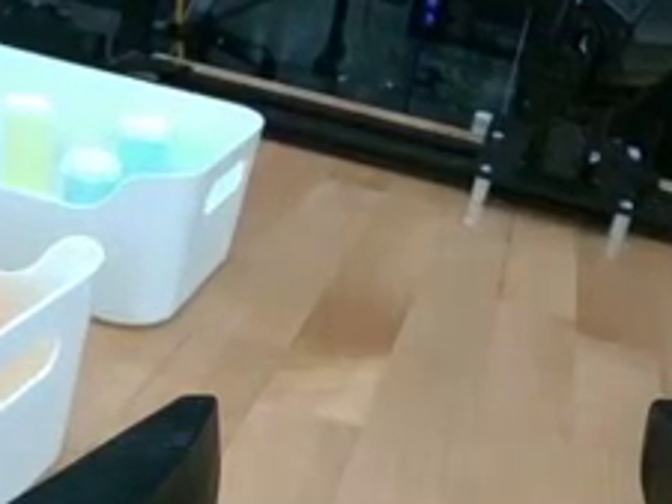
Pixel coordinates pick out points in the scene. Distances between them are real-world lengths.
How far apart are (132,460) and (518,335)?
0.47 metres

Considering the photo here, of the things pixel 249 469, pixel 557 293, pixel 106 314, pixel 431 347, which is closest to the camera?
pixel 249 469

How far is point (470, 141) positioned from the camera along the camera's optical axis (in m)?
0.78

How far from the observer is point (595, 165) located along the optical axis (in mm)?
742

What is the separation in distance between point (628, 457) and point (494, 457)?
7.0cm

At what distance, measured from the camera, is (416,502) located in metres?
0.38

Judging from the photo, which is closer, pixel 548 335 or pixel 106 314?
pixel 106 314

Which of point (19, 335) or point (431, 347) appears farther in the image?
point (431, 347)

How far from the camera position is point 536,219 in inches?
28.40

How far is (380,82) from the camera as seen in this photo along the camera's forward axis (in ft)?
8.90

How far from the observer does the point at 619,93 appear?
2.318 ft

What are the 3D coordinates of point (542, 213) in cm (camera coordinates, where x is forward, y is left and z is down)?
(73.2, -15.6, -2.9)

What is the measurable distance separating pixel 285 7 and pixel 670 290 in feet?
7.29

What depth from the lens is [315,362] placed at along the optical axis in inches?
18.54

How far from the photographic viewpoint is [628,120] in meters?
0.79

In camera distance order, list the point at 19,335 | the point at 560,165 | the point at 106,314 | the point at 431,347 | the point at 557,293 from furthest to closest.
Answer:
the point at 560,165 > the point at 557,293 > the point at 431,347 > the point at 106,314 > the point at 19,335

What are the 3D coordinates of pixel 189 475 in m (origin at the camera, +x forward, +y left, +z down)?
(0.092, 0.014, 0.021)

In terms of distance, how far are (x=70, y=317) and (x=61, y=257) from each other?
0.04 metres

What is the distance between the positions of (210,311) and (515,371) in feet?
0.53

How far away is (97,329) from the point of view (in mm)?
457

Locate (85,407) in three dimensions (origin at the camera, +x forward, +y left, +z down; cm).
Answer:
(39.9, 10.3, 6.4)

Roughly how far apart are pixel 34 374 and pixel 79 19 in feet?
6.73

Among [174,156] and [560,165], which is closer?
[174,156]
